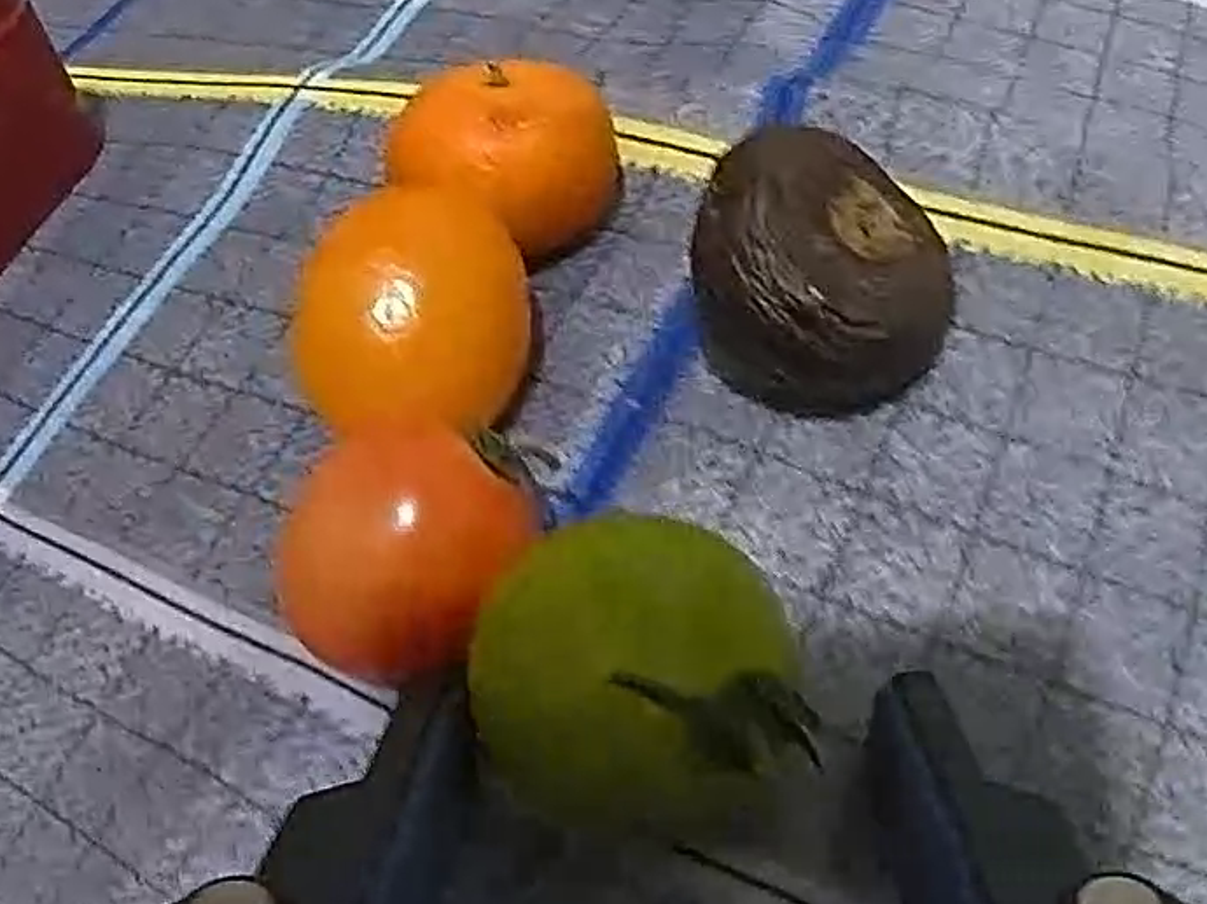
(1) Swiping on a touchscreen showing this image from the dark wrinkled fruit at x=826, y=289 straight over to the red tomato at x=408, y=527, would the swipe go left or right?
Solution: left
(2) Is a right pan the correct fix for the dark wrinkled fruit at x=826, y=289 being off-centre?
Solution: yes
(3) Would nudging the camera rightward bring the red tomato at x=408, y=527 closer to the middle of the view?
Solution: no
